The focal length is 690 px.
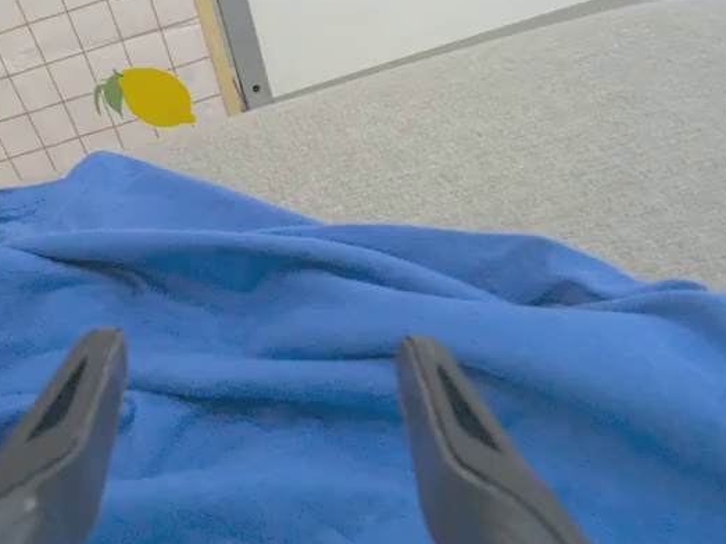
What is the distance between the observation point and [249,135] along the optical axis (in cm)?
36.7

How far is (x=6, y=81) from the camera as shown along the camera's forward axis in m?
0.79

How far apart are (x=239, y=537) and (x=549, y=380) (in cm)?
8.3

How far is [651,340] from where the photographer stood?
172 mm

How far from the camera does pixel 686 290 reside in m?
0.18

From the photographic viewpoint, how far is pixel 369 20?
1.06 m

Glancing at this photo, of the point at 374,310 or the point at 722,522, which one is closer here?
the point at 722,522

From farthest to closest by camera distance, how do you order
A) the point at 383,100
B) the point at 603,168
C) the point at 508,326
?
the point at 383,100 → the point at 603,168 → the point at 508,326

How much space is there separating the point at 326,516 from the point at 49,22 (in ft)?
2.56

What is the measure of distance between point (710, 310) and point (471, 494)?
116mm

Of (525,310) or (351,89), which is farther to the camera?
(351,89)

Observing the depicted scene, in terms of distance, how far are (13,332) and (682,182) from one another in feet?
0.79

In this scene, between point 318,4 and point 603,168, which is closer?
point 603,168

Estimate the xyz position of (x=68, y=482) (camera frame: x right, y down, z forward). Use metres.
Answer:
(-0.034, 0.025, 0.076)

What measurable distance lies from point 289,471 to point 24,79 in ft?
2.58

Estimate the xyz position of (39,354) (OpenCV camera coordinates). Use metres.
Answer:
(-0.107, 0.028, 0.214)

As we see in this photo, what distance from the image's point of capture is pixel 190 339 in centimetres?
21.8

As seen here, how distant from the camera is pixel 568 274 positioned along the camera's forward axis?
0.653 ft

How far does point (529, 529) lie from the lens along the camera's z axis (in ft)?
0.25

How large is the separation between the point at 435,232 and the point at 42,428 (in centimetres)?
15.0

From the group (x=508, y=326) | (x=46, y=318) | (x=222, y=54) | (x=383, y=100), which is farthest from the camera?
(x=222, y=54)

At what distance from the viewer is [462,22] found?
43.57 inches

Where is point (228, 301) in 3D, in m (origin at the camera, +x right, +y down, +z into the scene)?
(-0.044, 0.010, 0.222)
